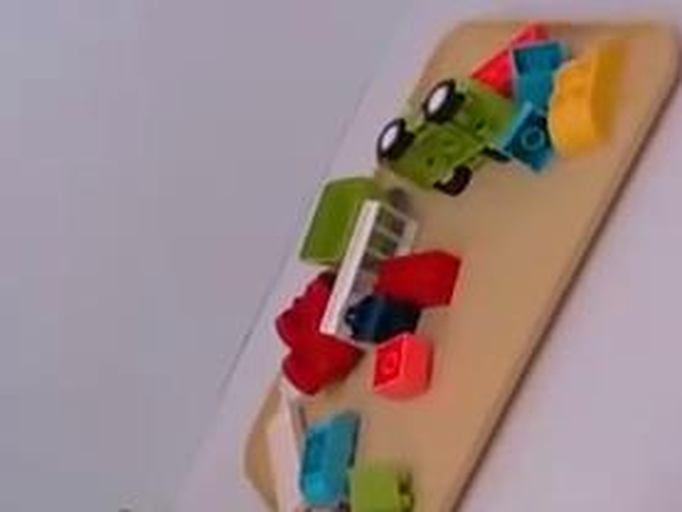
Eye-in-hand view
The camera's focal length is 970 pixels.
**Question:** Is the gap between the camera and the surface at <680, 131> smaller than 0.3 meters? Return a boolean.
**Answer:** False

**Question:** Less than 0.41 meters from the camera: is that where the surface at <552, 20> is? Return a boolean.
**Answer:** False

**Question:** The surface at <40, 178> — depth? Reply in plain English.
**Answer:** The camera is 0.782 meters from the surface at <40, 178>.

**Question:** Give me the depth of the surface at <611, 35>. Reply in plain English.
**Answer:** The depth is 0.568 meters.

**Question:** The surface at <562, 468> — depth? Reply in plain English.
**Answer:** Close to 0.465 meters.

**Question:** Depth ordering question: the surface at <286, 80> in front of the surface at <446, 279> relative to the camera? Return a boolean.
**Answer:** False

